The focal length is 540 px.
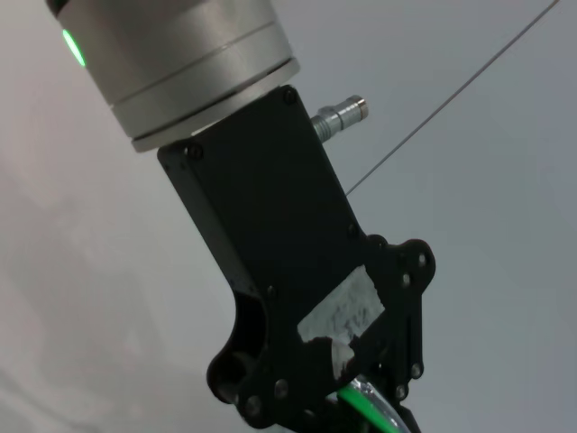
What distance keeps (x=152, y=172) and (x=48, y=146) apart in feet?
0.163

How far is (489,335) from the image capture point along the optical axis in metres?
0.388

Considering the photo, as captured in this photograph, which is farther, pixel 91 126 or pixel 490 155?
pixel 490 155

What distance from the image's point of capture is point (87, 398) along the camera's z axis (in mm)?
233

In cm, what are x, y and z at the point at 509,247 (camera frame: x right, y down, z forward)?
(14.9, 2.1, 38.2)

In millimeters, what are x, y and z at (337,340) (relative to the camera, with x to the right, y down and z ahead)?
(10, 28, 124)

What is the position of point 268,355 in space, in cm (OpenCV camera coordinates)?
(-0.6, 2.9, 11.5)

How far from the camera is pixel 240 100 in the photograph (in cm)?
10.2

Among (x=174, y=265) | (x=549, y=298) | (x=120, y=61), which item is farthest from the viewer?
(x=549, y=298)

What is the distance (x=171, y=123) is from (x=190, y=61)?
0.012m

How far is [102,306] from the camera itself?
248 mm

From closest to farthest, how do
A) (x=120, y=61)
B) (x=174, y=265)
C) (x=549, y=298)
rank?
(x=120, y=61), (x=174, y=265), (x=549, y=298)

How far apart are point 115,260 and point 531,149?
277 mm

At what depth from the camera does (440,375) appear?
1.307 feet

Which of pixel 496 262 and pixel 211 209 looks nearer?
pixel 211 209

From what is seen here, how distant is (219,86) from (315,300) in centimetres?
5.0

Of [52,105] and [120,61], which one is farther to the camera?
[52,105]

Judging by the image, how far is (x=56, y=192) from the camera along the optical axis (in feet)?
0.849

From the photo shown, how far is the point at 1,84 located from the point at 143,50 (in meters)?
0.206

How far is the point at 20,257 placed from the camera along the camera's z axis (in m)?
0.243

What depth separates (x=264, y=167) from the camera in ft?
0.367

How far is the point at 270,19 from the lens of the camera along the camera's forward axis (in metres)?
0.107
